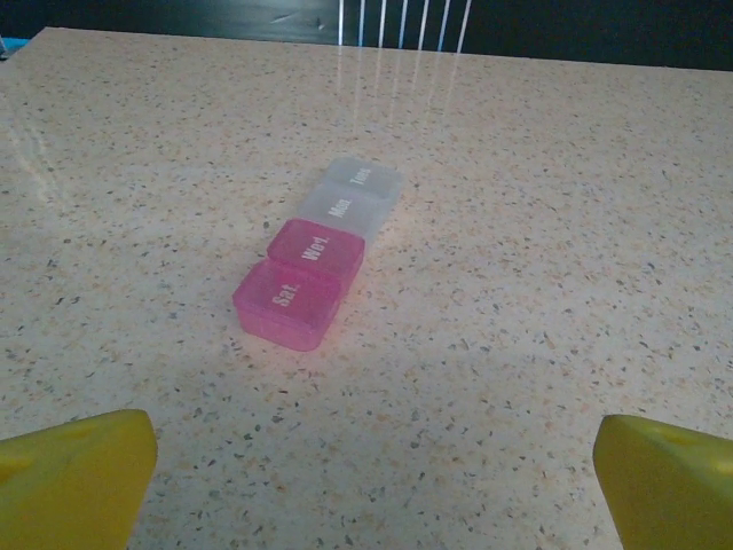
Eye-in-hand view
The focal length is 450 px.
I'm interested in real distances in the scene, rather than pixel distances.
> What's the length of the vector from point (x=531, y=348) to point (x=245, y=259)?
around 14.4 cm
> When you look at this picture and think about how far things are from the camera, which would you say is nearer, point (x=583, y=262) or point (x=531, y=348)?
point (x=531, y=348)
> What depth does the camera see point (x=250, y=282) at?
around 18.7 cm
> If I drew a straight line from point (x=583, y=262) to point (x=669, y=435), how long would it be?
around 17.9 cm
